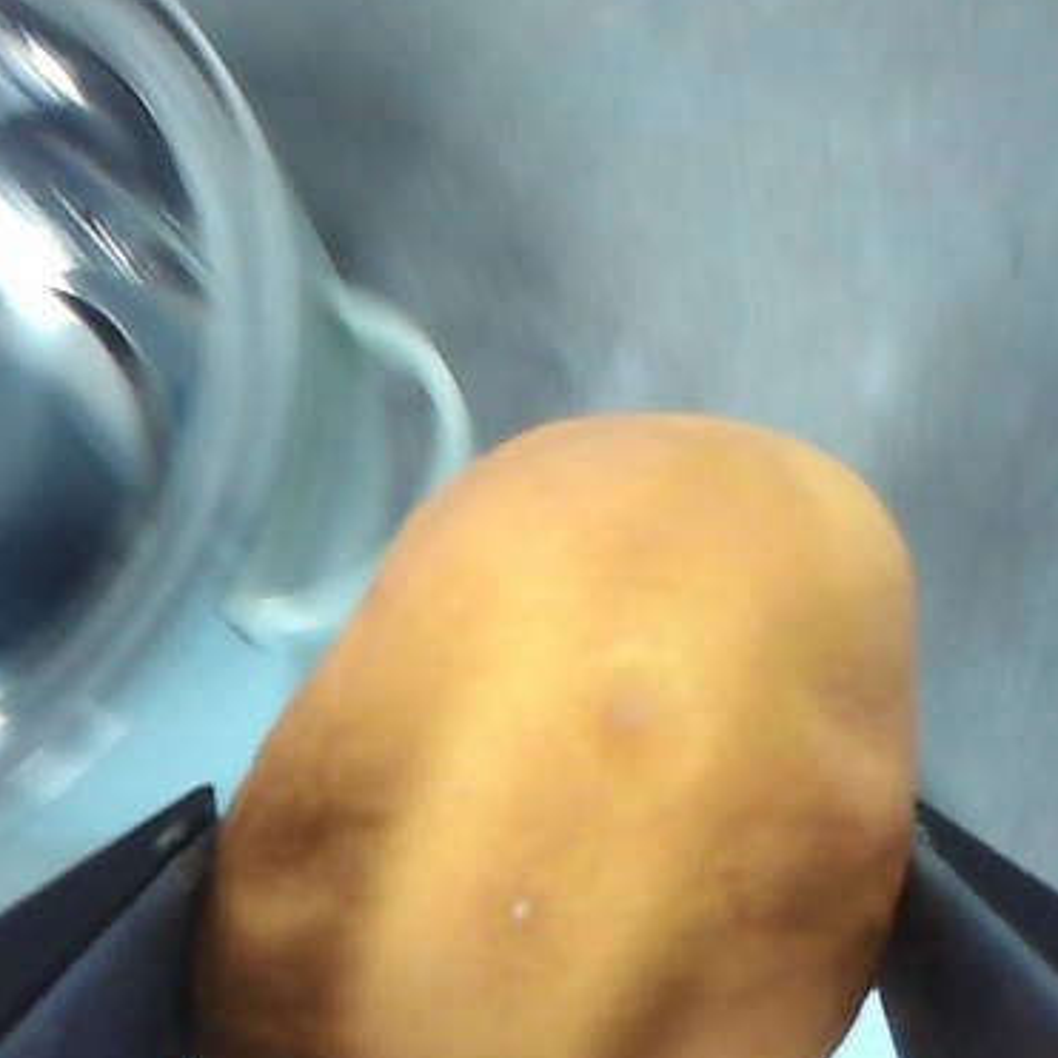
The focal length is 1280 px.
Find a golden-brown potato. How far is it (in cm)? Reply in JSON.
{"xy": [566, 805], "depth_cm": 9.2}
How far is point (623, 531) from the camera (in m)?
0.103
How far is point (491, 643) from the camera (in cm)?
9.8
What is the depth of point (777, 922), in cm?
9.6
